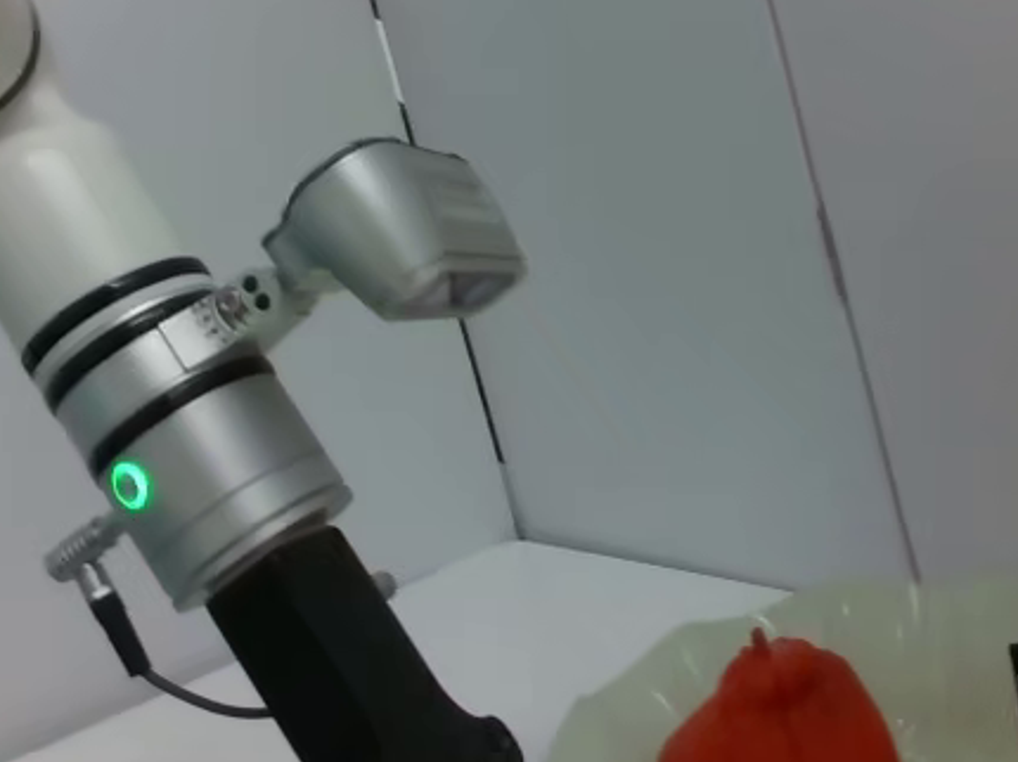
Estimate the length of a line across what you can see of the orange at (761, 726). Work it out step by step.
Real size ~ 7.6 cm
Endpoints: (678, 726), (886, 726)
Apparent size = 886 - 678 = 208 px
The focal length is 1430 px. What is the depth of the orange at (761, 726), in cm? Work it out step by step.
Distance from the camera = focal length * real size / apparent size = 1430 * 7.6 / 208 = 52.2 cm
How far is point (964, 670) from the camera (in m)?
0.582
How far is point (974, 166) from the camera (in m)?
0.604
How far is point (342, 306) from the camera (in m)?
0.999
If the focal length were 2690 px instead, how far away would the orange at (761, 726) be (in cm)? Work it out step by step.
Distance from the camera = focal length * real size / apparent size = 2690 * 7.6 / 208 = 98.3 cm
